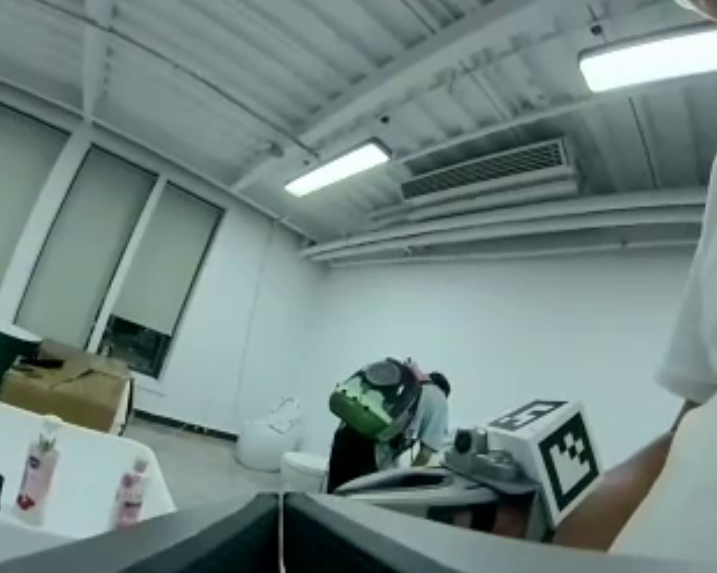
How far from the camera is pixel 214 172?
3500mm

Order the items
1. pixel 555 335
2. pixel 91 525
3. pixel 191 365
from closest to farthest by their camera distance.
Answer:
1. pixel 91 525
2. pixel 555 335
3. pixel 191 365

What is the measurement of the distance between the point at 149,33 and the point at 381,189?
2273 millimetres

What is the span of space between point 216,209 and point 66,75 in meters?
2.12

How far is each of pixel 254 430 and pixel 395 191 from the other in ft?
8.92

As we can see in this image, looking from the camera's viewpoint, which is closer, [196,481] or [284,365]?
[196,481]

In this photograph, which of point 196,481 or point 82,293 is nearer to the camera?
point 196,481

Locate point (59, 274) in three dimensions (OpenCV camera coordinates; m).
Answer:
(-2.919, -0.199, 2.686)

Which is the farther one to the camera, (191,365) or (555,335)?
(191,365)

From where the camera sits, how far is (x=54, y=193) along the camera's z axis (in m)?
2.63

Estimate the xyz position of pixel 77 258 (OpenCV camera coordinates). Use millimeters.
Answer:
(-2773, -360, 2816)

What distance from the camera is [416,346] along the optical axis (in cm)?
321.4

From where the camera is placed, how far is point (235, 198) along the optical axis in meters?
3.93

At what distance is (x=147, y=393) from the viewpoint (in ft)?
10.33

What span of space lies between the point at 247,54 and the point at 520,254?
2437 millimetres

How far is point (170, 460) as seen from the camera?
2.42 metres

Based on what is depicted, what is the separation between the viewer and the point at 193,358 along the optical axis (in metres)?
3.51

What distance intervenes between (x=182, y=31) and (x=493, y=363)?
3244 millimetres

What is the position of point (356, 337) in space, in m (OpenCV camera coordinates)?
(-0.017, 0.548, 3.773)

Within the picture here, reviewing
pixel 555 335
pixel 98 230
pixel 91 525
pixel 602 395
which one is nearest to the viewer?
pixel 91 525

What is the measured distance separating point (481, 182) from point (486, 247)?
774 mm

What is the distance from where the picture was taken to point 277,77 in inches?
88.55

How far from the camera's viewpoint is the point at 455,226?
2.78m
